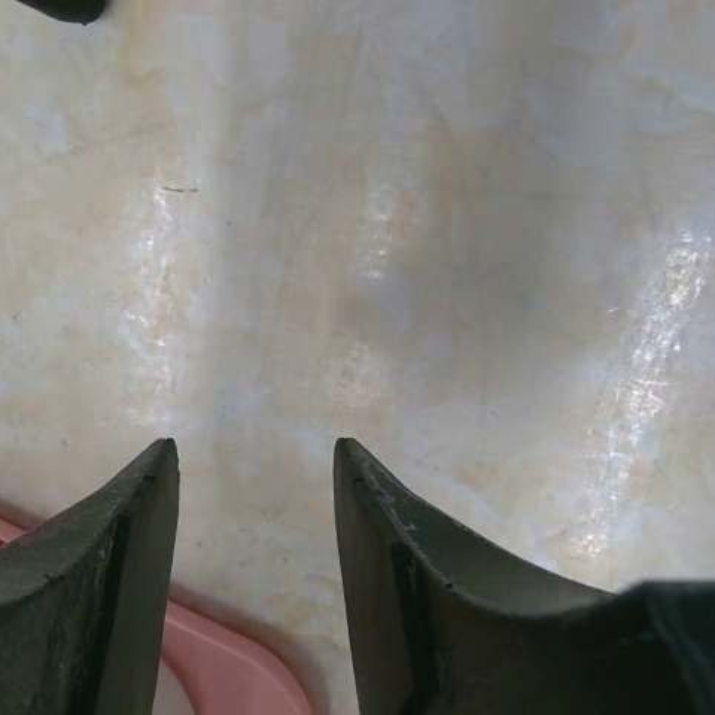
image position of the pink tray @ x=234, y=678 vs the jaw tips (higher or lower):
lower
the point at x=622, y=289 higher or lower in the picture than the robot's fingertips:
higher
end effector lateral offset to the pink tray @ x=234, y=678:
12 mm left
